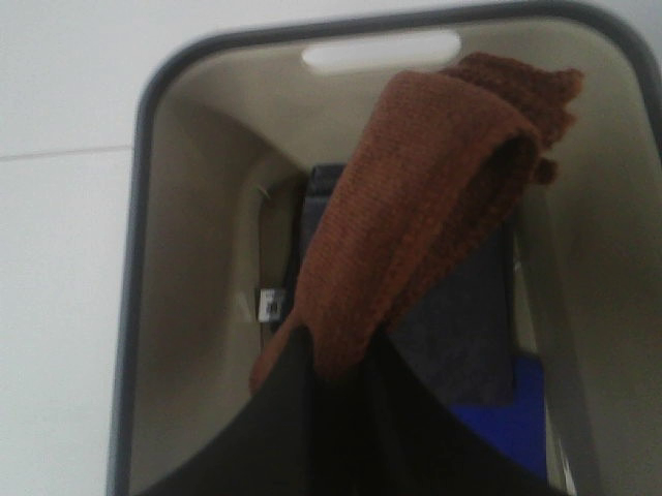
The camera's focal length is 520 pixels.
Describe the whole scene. A reddish-brown cloth is held up over an open beige-grey bin with a dark rim, with a dark gripper at the bottom of the view. Inside the bin are a dark, flat item and something bright blue. The bin is on a pale surface.
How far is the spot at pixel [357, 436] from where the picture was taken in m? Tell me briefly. 0.104 metres.
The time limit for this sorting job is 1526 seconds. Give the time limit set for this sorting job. 1526 seconds
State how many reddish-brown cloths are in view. One
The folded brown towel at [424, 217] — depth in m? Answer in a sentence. That's 0.104 metres.
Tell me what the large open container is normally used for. Holding or storing things
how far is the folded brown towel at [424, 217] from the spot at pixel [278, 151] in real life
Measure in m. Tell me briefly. Best guess: 0.299 metres.
